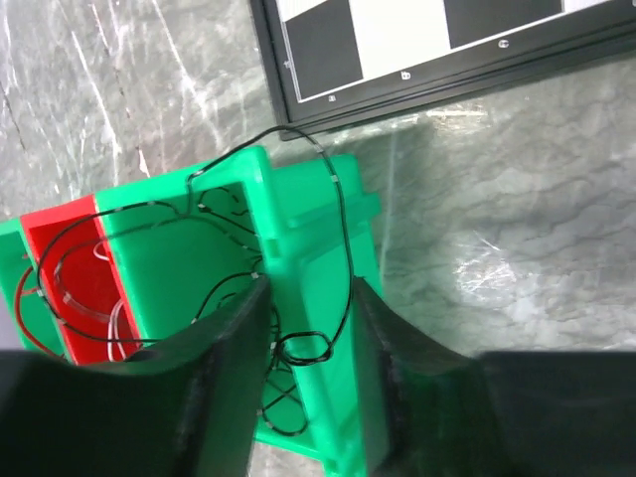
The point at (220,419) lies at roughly 8 centimeters from the camera.
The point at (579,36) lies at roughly 12 centimeters from the camera.
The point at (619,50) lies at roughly 12 centimeters from the camera.
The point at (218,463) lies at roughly 8 centimeters from the camera.
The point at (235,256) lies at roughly 25 centimeters from the camera.
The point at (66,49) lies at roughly 33 centimeters from the camera.
